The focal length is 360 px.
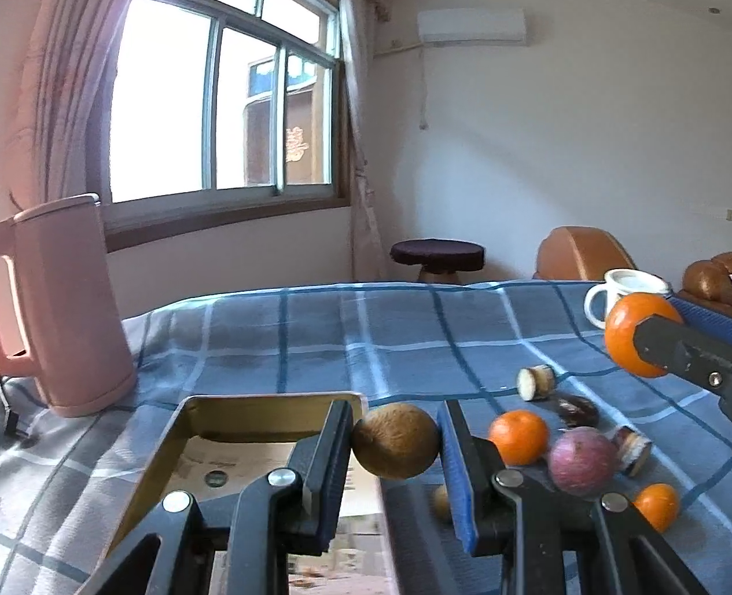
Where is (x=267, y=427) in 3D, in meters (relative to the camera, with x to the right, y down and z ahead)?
(-0.082, 0.105, 0.270)

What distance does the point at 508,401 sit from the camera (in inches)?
12.61

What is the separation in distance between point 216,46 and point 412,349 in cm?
161.4

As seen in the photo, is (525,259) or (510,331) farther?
(525,259)

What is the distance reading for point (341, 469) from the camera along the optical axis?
0.09m

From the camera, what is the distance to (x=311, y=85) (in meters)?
2.09

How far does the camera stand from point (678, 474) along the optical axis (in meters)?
0.17

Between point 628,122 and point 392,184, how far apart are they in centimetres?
190.3

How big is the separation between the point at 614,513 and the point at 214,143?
1668 mm

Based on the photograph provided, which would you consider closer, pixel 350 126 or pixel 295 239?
pixel 295 239

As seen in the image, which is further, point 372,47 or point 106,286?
point 372,47

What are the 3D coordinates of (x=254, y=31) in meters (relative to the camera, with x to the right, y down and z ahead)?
(-0.599, -1.381, 1.401)

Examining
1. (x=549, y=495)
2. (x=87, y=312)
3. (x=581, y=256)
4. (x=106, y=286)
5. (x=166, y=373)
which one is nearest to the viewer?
(x=549, y=495)

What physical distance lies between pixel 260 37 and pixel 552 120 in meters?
1.97

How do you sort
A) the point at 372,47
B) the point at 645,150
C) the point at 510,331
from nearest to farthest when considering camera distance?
the point at 510,331
the point at 645,150
the point at 372,47

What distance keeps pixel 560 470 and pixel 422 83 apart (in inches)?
109.74

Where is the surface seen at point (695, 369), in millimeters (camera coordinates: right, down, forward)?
(110, 23, 80)

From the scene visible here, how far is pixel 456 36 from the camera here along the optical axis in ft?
6.63

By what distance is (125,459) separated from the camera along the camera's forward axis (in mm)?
230

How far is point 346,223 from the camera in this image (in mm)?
2490

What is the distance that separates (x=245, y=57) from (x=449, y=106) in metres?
1.52

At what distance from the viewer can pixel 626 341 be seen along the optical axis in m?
0.11

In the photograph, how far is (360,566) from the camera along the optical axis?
0.16 metres
